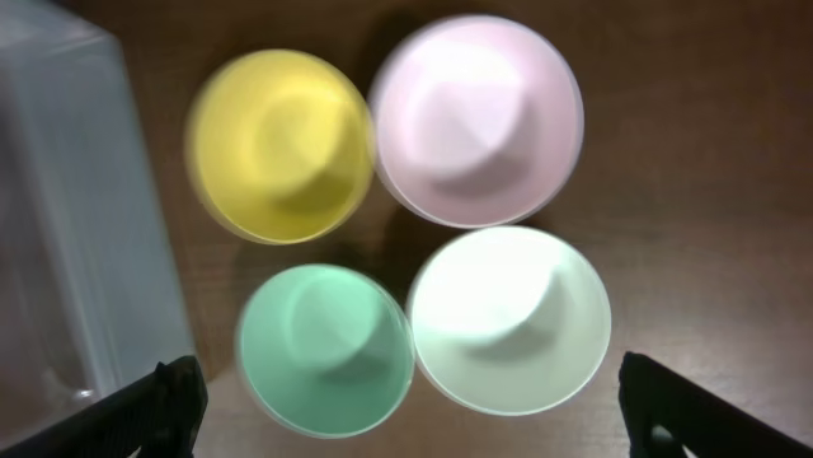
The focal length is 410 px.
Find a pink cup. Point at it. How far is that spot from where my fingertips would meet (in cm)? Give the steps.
Where the fingertips would meet: pixel (401, 379), depth ≈ 9.5 cm
Pink cup: pixel (475, 99), depth ≈ 29.5 cm
Forward = object depth - fingertip depth = 29.5 - 9.5 = 20.0 cm
Right of the fingertips ≈ 5.2 cm
Down from the fingertips ≈ -12.6 cm
Distance = √(forward² + right² + down²) = √(20.0² + 5.2² + (-12.6)²) = 24.2 cm
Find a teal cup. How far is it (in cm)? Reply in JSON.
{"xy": [325, 354], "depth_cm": 32.8}
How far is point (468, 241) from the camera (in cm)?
28.9
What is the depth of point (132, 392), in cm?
7.4
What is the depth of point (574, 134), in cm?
27.2
